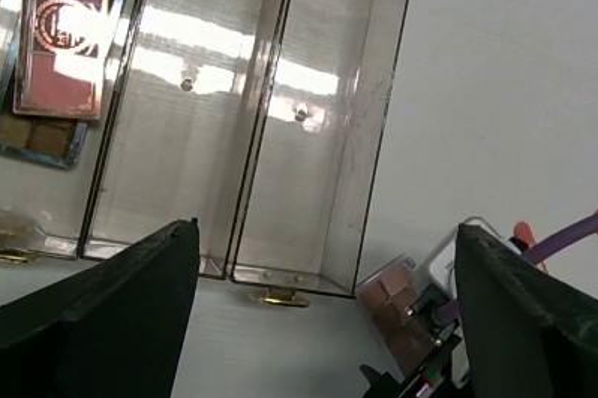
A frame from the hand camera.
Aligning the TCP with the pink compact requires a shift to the left.
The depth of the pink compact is 0.338 m.
